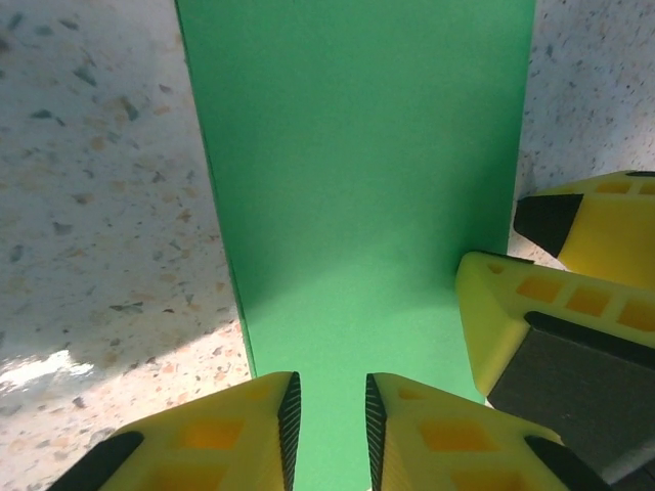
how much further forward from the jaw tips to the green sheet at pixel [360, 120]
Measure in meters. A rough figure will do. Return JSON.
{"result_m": 0.04}

